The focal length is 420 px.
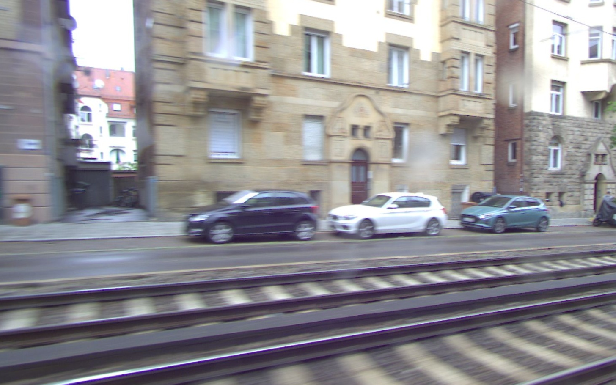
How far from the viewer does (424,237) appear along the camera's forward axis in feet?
40.2

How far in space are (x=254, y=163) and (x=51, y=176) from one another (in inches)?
260

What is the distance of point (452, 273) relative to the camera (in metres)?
7.68

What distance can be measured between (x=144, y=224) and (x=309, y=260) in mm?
6765

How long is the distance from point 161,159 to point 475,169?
1528 cm

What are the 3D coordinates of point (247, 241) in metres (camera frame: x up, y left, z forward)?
(-1.16, 1.48, 10.39)

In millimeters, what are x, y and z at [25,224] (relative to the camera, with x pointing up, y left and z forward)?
(-807, 7337, 11482)

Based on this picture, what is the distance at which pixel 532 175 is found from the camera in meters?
23.2

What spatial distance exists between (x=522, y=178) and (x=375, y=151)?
10734mm

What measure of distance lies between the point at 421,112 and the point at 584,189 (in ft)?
44.7

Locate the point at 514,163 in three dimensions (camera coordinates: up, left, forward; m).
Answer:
(1.64, -12.29, 23.96)

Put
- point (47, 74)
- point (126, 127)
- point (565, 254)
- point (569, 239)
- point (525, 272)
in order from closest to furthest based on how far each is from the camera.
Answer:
1. point (525, 272)
2. point (565, 254)
3. point (569, 239)
4. point (47, 74)
5. point (126, 127)

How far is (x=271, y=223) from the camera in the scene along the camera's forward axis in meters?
12.0

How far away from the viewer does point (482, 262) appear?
881 centimetres

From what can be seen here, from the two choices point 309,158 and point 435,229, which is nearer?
point 435,229

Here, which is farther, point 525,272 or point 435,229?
point 435,229

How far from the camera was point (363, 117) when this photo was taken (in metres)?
18.3

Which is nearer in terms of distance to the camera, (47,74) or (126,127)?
(47,74)

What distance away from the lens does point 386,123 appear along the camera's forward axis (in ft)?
61.6

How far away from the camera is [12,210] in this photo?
13001mm

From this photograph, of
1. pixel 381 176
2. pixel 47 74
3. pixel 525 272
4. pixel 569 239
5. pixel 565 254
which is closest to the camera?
pixel 525 272

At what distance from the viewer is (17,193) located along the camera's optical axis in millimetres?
12946

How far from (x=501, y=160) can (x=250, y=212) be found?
750 inches
